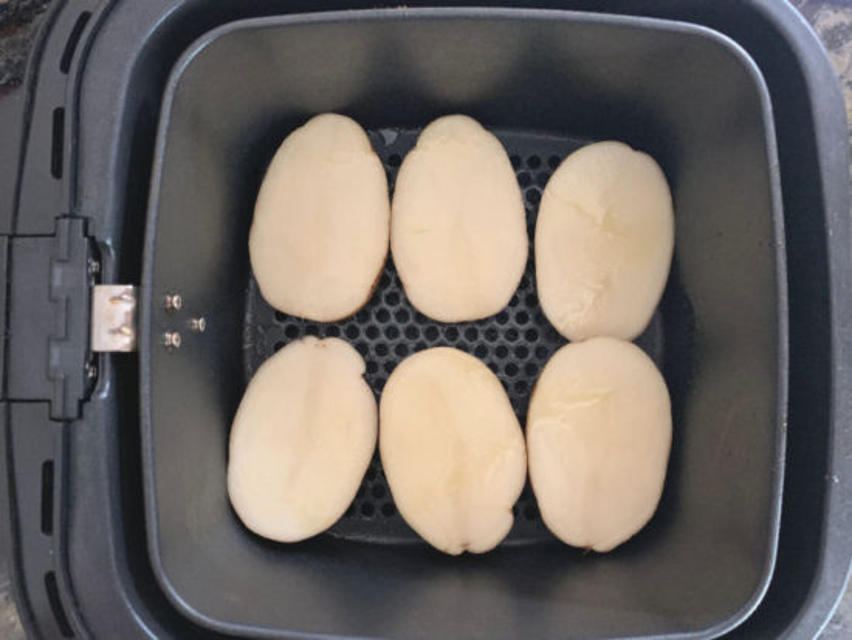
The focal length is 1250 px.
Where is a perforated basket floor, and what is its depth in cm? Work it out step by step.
Location: (414, 333)
Endpoints: (330, 532), (556, 138)
Apparent span = √((556 − 330)² + (532 − 138)²) = 454 px
Physical span ≈ 19.0 cm
Distance = focal length × physical span ÷ apparent span = 1250 × 19.0 ÷ 454 = 52.3 cm
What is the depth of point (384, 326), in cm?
52.5
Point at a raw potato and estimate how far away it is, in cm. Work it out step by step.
Location: (598, 442)
Endpoints: (594, 549), (604, 338)
Apparent span = √((604 − 594)² + (549 − 338)²) = 211 px
Physical span ≈ 8.4 cm
Distance = focal length × physical span ÷ apparent span = 1250 × 8.4 ÷ 211 = 49.8 cm
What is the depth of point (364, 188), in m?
0.511
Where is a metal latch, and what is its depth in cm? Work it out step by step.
Location: (113, 318)
Endpoints: (113, 285), (113, 350)
Apparent span = 350 − 285 = 65 px
Physical span ≈ 2.3 cm
Distance = focal length × physical span ÷ apparent span = 1250 × 2.3 ÷ 65 = 44.2 cm
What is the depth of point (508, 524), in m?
0.500
